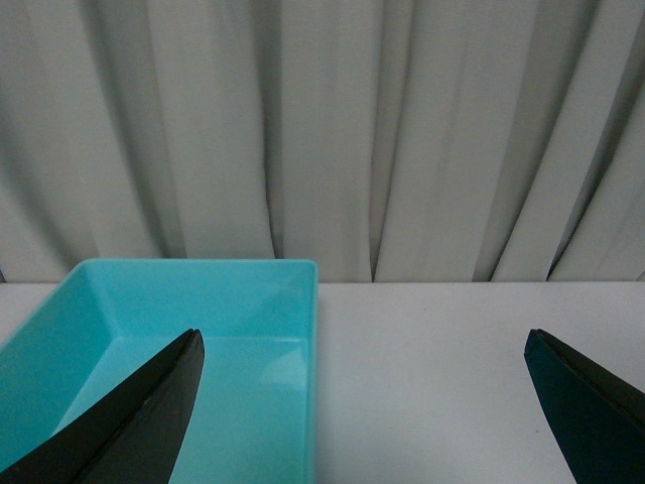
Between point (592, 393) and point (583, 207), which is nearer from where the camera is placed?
point (592, 393)

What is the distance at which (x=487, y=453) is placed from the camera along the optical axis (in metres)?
0.346

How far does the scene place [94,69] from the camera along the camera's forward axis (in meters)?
0.378

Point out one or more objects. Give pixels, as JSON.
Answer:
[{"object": "teal bin", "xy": [203, 293]}]

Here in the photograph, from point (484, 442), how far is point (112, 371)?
0.368 m

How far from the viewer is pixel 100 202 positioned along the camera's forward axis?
45.9 cm

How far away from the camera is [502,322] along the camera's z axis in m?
0.487

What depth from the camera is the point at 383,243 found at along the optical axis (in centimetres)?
51.3

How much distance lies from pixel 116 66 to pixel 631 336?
2.103ft

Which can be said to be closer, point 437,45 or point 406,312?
point 437,45

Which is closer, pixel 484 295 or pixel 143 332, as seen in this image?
pixel 143 332

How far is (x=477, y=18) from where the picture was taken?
366 millimetres

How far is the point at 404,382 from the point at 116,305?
12.38 inches

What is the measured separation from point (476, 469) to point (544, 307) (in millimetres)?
260

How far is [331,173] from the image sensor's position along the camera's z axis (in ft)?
1.489

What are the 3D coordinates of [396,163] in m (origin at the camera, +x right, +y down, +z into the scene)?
(0.083, -0.094, 0.449)

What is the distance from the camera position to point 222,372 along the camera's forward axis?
413mm

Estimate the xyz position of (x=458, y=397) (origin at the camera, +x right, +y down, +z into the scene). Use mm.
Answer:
(134, 148, 396)
